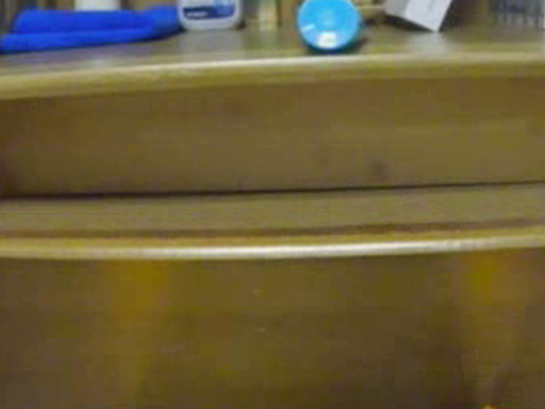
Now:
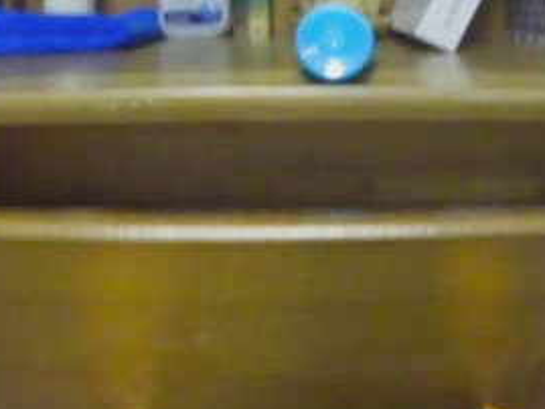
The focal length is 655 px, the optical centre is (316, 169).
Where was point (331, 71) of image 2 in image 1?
[327, 42]
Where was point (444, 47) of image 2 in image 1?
[429, 27]
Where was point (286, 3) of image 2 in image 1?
out of view
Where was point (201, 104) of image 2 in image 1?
[227, 72]
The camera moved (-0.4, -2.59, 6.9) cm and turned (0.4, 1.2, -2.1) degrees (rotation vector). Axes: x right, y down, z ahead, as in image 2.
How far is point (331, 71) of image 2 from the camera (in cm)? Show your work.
Match in image 1: (327, 42)
Lens distortion: too large to triangulate
Depth by eye: about 25.7 cm
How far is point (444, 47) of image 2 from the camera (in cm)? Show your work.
Match in image 1: (429, 27)
Lens distortion: too large to triangulate
Depth by eye: about 42.7 cm
